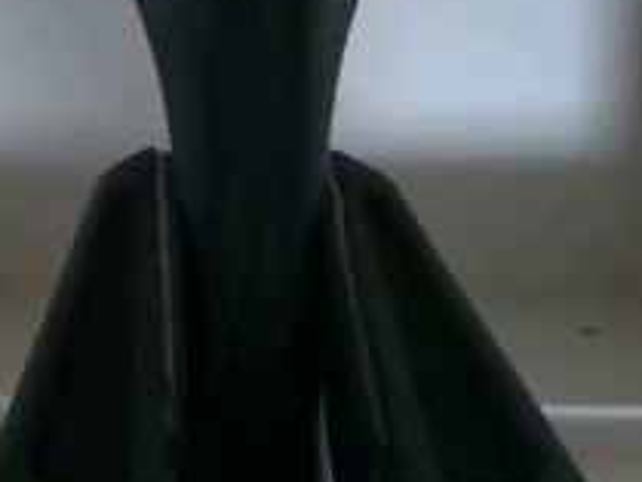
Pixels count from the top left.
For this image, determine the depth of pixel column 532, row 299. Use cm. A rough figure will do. That's 48 cm.
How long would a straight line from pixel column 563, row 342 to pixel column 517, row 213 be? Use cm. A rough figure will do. About 9 cm.
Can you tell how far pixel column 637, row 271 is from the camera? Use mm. The camera is 487 mm from pixel column 637, row 271.
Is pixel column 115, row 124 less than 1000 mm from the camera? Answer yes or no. yes
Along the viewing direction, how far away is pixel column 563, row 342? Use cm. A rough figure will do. Its depth is about 43 cm.
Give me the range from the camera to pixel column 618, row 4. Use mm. That's 466 mm.
